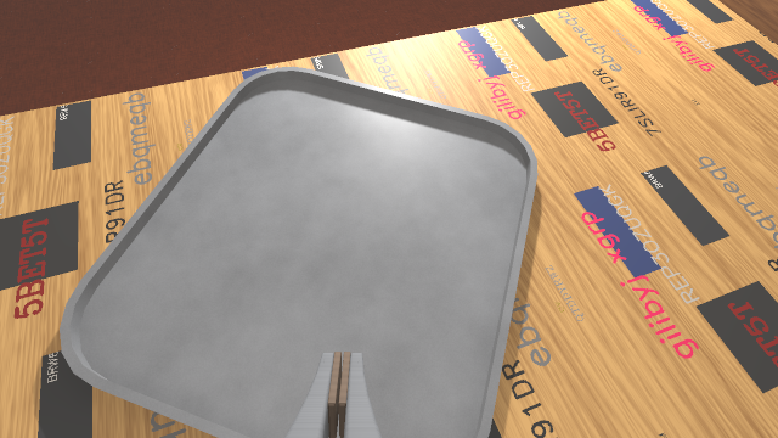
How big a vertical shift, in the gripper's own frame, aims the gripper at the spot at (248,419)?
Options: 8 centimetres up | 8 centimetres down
8 centimetres down

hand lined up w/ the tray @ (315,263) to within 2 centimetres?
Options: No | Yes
No

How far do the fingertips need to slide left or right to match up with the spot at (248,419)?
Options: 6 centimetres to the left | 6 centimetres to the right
6 centimetres to the left

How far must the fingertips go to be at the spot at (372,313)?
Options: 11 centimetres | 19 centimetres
11 centimetres

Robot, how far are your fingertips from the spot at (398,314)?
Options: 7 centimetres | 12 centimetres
12 centimetres

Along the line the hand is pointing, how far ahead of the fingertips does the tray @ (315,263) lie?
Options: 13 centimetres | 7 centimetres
13 centimetres

